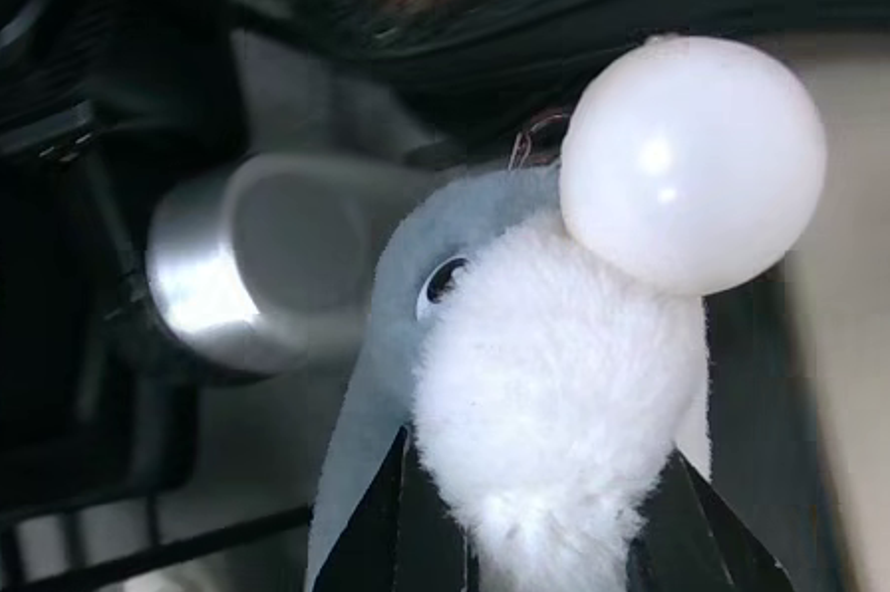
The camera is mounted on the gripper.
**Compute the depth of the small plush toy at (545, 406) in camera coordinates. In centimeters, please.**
6.7 centimeters.

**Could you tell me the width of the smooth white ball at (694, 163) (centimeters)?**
2.2 centimeters.

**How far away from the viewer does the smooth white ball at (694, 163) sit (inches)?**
2.4 inches.

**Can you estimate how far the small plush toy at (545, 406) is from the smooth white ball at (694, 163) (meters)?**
0.023 meters.

